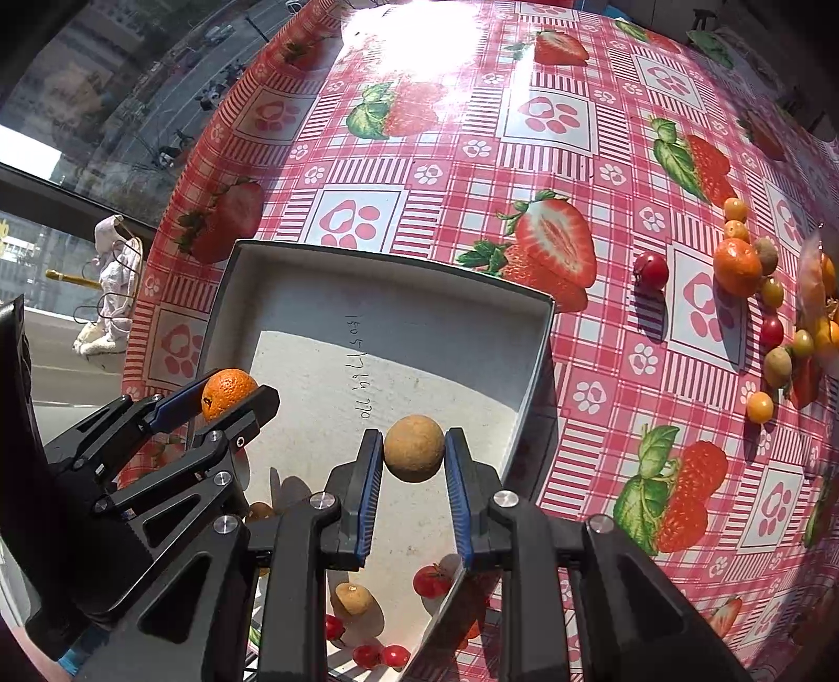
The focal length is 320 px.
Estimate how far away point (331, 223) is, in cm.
21.4
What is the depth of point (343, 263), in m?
0.184
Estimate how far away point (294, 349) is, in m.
0.206
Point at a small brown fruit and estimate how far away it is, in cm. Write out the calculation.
Position in the image: (413, 447)
Opposite edges: (414, 414), (414, 482)
Span in pixels = 482 - 414 = 68 px
Actual span ~ 2.5 cm
Distance from the camera = focal length * actual span / span in pixels = 320 * 2.5 / 68 = 11.8 cm
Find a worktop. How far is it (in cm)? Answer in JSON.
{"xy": [550, 158], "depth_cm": 17.2}
